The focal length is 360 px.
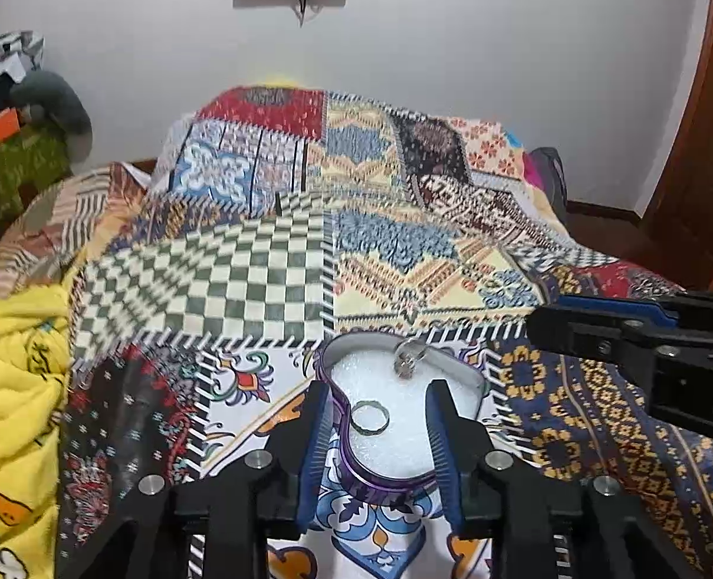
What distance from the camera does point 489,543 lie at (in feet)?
0.50

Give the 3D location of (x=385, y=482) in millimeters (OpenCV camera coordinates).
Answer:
(13, 91, 154)

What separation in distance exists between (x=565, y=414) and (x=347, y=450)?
6.68 inches

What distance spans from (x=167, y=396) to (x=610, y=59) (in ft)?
6.58

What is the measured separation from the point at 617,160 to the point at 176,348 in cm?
219.3

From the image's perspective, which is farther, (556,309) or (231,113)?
(231,113)

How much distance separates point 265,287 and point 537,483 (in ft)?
0.78

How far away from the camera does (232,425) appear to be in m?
0.19

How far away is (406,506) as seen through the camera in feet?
0.55

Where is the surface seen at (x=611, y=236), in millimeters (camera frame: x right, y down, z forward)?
(1416, -313, 1650)

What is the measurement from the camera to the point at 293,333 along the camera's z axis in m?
0.26

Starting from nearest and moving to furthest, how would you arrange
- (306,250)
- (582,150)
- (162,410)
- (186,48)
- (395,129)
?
(162,410) → (306,250) → (395,129) → (186,48) → (582,150)

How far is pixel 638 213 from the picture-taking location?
1742 mm

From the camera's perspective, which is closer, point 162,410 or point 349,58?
point 162,410

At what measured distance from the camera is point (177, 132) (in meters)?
0.56

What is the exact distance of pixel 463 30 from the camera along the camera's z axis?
1.13m

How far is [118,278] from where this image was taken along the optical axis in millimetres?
293

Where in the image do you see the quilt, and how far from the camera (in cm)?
(273,275), 27.6 cm
